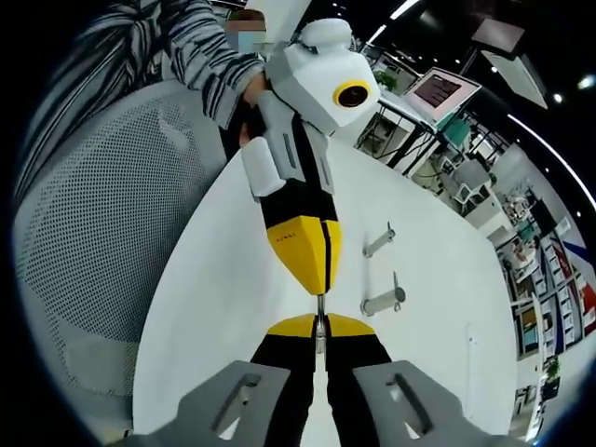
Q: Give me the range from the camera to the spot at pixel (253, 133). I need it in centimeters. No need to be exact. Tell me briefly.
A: Around 11 centimeters.
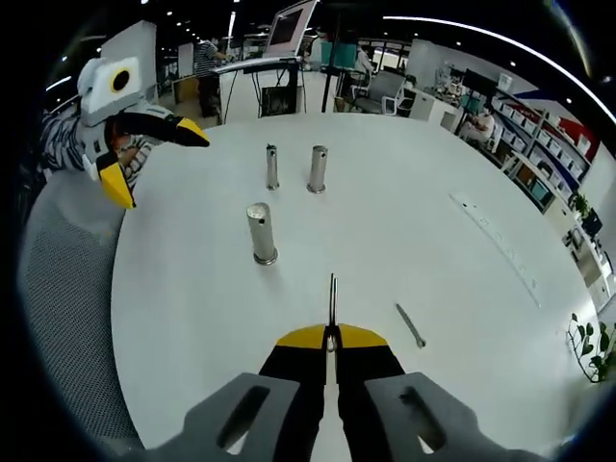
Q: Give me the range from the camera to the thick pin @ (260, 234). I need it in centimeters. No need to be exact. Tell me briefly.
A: Around 17 centimeters.
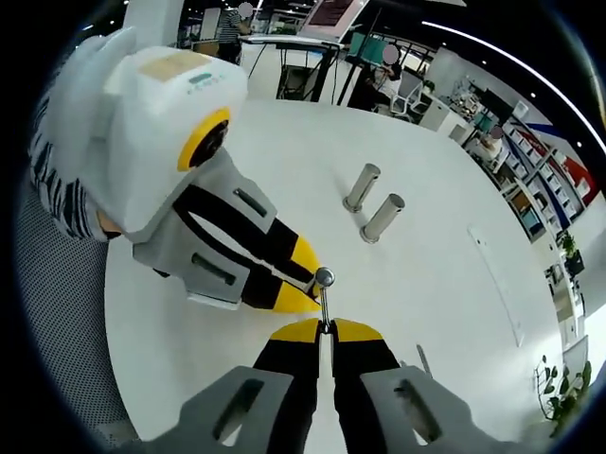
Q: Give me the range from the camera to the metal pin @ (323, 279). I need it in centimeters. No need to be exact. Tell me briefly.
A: Around 12 centimeters.
